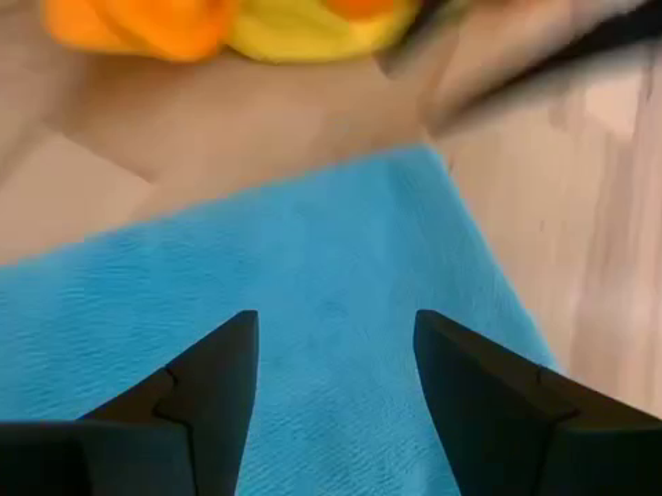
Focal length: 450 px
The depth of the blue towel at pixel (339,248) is 183 millimetres.
